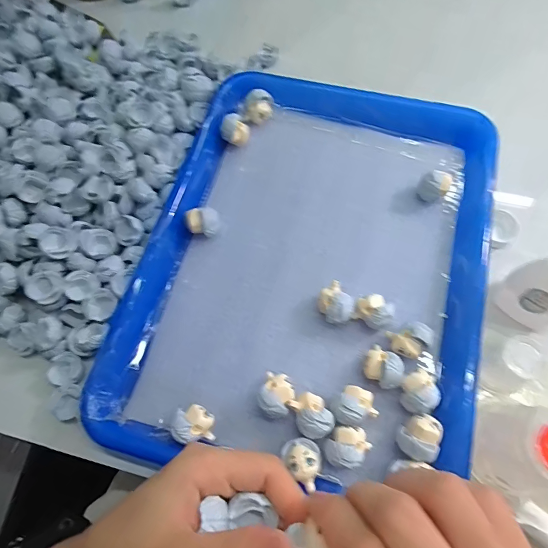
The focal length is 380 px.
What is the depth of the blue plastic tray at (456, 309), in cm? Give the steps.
Endpoints: (92, 364), (479, 362)
True span ≈ 30.1 cm
Span in pixels = √((479 - 92)² + (364 - 362)²) = 387 px
Distance = focal length · true span / span in pixels = 380 · 30.1 / 387 = 29.6 cm
